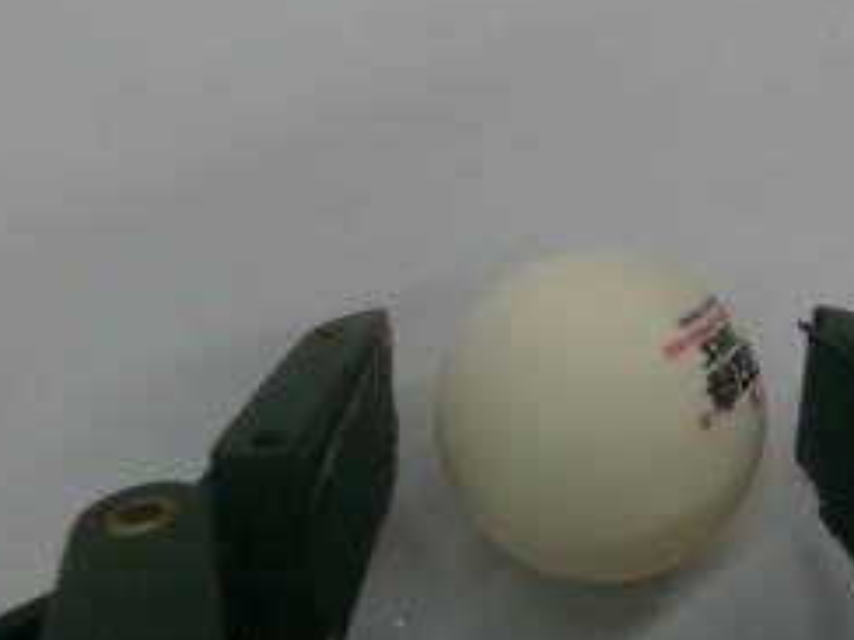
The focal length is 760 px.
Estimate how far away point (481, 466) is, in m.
0.083
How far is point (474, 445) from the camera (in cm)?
8.3
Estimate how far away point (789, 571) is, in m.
0.107
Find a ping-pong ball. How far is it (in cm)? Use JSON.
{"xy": [600, 382], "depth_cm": 7.8}
